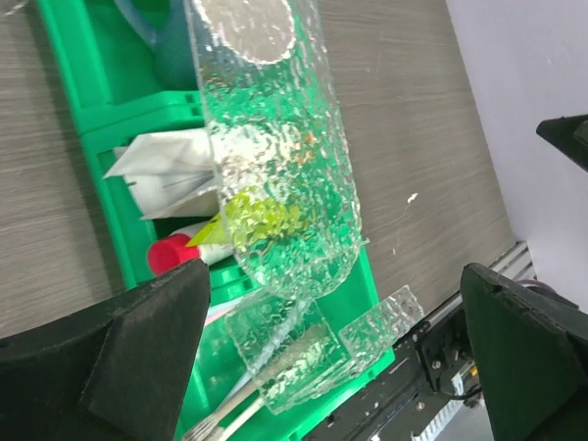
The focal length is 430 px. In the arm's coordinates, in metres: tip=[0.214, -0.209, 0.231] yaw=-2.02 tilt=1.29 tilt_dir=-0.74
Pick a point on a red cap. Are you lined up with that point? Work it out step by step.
Red cap: at (169, 254)
Where the gripper would land if lowered vertically: (123, 308)
Error right in the image ≈ 0.002 m
Error up in the image ≈ 0.029 m
Image right, in the arm's axes = (cos(yaw), sin(yaw)) = (cos(-2.02), sin(-2.02)) = (-0.434, -0.901)
Image up, in the arm's axes = (-sin(yaw), cos(yaw)) = (0.901, -0.434)
Move = error right · image right + error up · image up = 0.002 · (-0.434, -0.901) + 0.029 · (0.901, -0.434) = (0.025, -0.014) m
Target = tip + move = (0.214, -0.209) + (0.025, -0.014) = (0.239, -0.223) m
Length of the move = √(0.025² + (-0.014)²) = 0.029 m
Lined up (within 0.02 m)? 0.029 ≥ 0.02, so no
